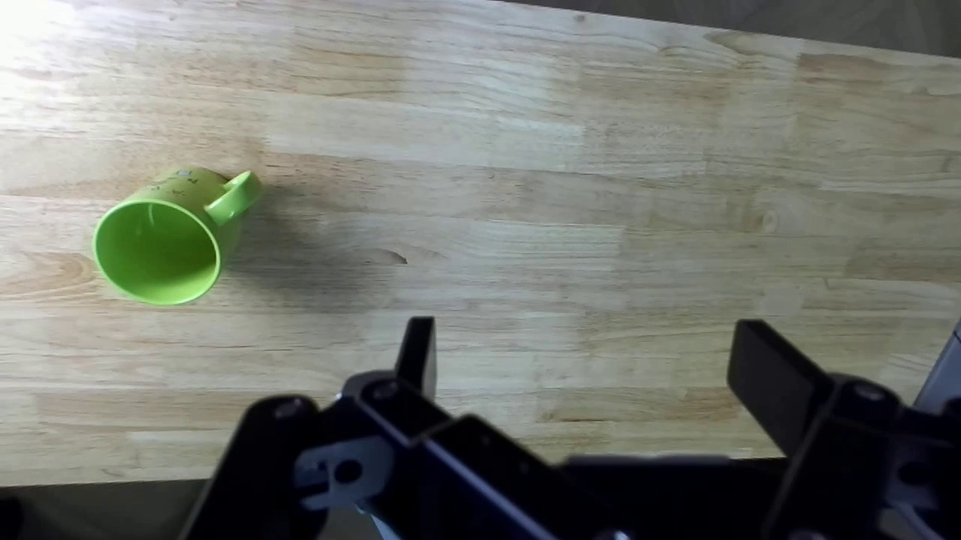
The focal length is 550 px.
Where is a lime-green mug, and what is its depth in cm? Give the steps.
Pixel: (173, 232)
Edge pixels: (132, 298), (202, 168)
Apparent size = sqrt((202 - 132)^2 + (298 - 168)^2) = 148 px
Actual size ≈ 11.9 cm
Distance from the camera = focal length * actual size / apparent size = 550 * 11.9 / 148 = 44.2 cm
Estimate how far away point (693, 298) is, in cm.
61.6
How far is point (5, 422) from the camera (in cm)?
55.0
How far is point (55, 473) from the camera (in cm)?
58.5
